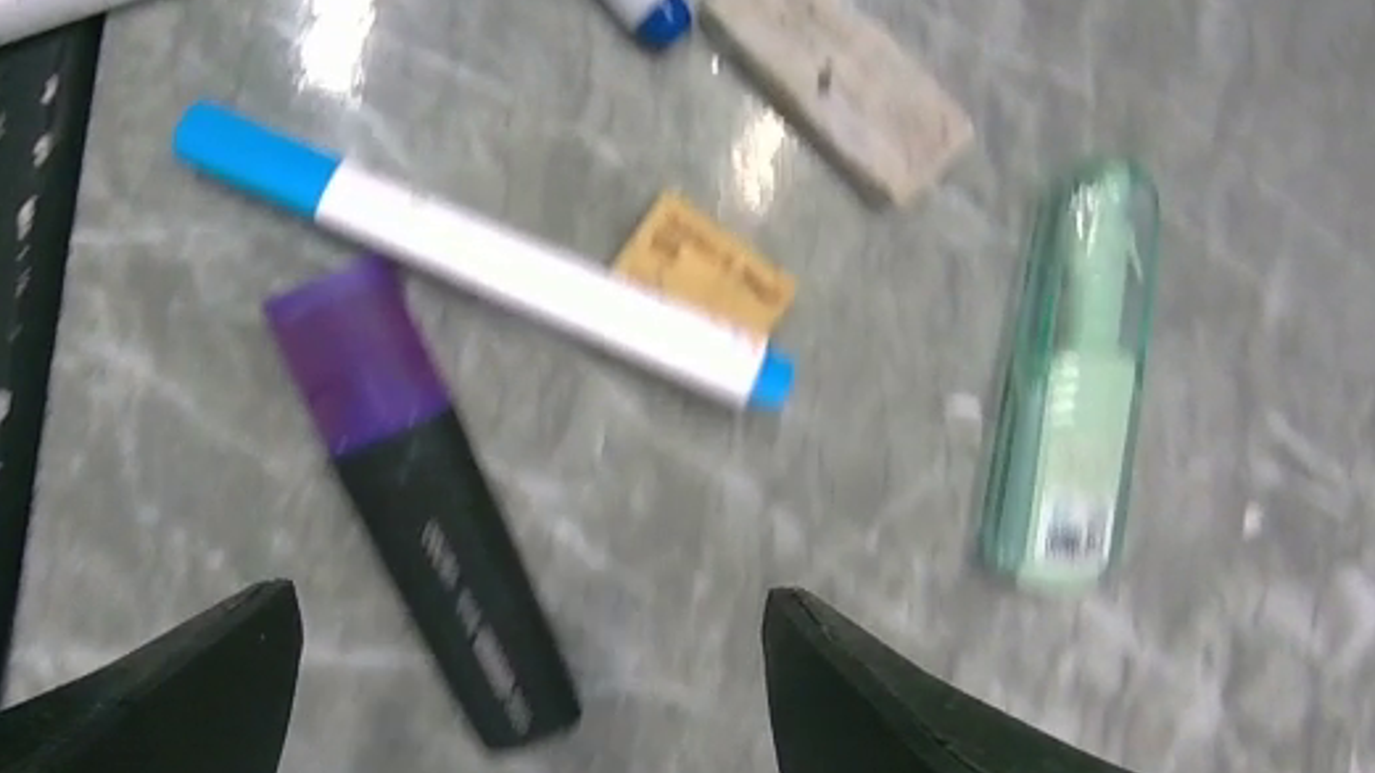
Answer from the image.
From the image, the width of the purple-capped marker seen at (349,341) is estimated at 0.025 m.
The depth of the purple-capped marker seen at (349,341) is 0.194 m.
The length of the purple-capped marker seen at (349,341) is about 0.102 m.
